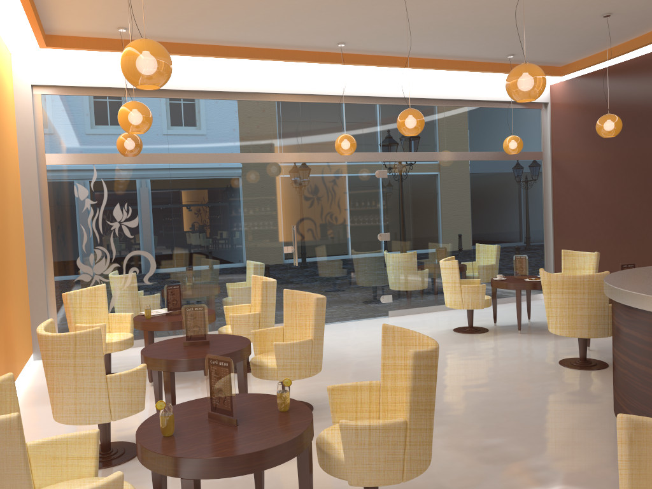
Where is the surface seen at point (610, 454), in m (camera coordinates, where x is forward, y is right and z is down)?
(3.79, 1.91, 1.41)

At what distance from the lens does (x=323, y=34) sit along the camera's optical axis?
7243mm

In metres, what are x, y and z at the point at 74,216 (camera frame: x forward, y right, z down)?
(7.42, -3.30, -0.36)

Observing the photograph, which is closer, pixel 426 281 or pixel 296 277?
pixel 296 277

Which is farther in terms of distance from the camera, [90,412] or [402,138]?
[402,138]

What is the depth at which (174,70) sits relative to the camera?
25.3ft

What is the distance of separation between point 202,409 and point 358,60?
6.37m

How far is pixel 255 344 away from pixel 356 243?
13.2 ft

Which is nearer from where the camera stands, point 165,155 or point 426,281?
point 165,155

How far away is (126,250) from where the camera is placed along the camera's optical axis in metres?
7.65

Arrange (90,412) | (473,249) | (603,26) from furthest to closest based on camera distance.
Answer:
(473,249) → (603,26) → (90,412)

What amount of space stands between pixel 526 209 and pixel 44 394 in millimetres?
7986

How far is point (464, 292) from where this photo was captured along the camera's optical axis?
7490mm

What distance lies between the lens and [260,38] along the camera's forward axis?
7281mm

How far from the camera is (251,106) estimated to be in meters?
8.20

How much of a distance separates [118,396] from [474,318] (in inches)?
241

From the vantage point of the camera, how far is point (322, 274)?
28.5 ft

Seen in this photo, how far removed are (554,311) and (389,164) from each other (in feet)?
13.1

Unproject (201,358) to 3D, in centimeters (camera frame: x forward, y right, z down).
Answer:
(417, -92, 84)

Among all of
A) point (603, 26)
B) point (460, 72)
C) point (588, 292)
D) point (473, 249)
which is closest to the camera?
point (588, 292)

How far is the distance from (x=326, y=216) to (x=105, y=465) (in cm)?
535

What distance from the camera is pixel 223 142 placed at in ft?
26.5

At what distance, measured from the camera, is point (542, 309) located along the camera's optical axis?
9154 millimetres
